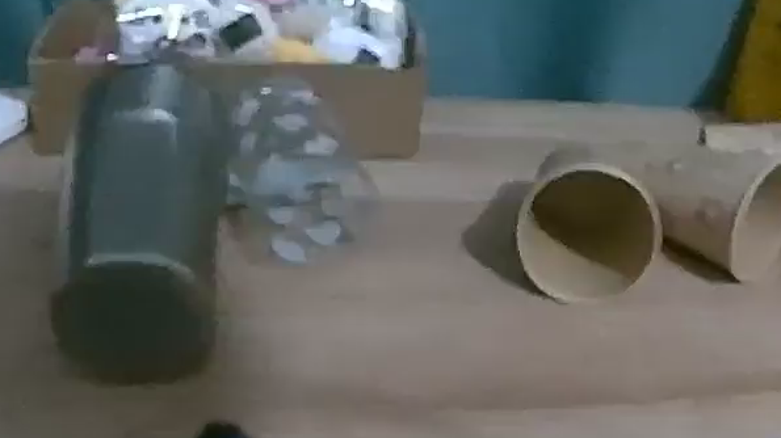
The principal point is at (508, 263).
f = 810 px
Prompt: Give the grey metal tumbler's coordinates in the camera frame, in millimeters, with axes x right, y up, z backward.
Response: [-147, 20, -305]

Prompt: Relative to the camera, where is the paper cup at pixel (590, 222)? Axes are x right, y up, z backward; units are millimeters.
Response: [46, 8, -434]

